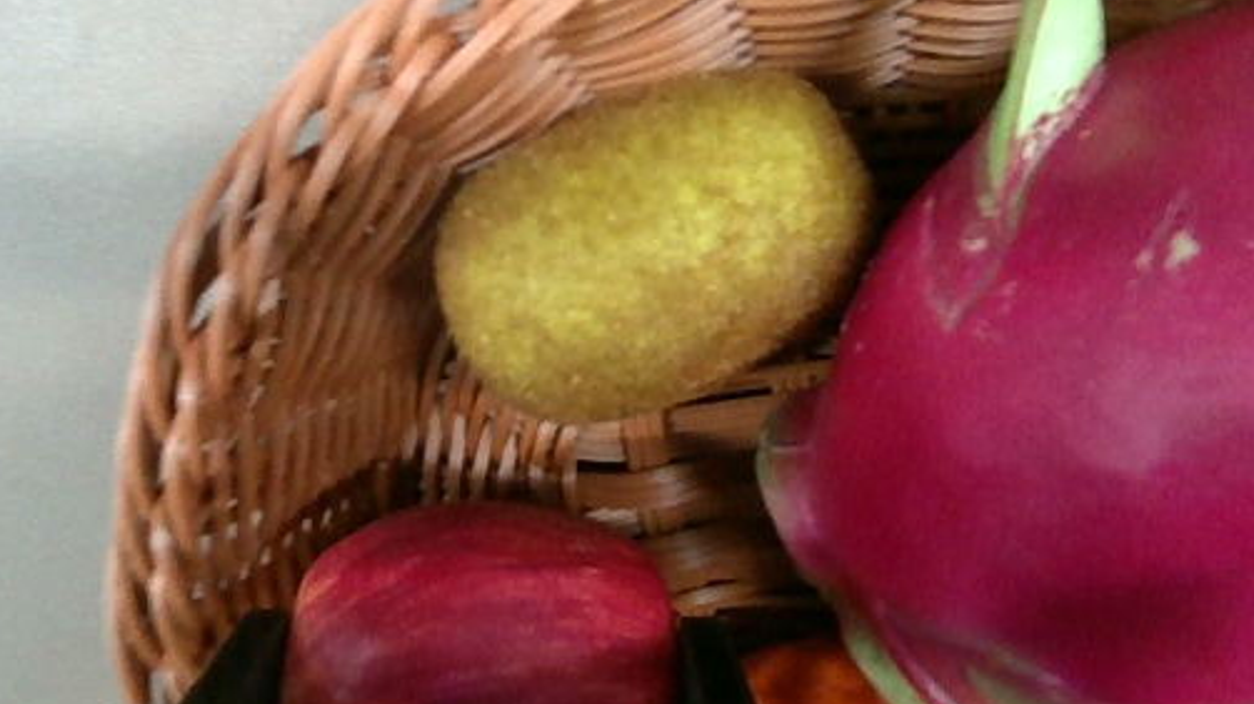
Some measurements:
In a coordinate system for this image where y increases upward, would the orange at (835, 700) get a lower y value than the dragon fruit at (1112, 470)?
yes
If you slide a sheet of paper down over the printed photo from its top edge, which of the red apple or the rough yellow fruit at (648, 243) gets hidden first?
the rough yellow fruit
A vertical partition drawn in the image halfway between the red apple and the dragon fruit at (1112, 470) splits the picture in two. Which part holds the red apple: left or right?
left
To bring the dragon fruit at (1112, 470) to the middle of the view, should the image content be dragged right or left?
left
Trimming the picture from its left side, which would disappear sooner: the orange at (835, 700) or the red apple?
the red apple
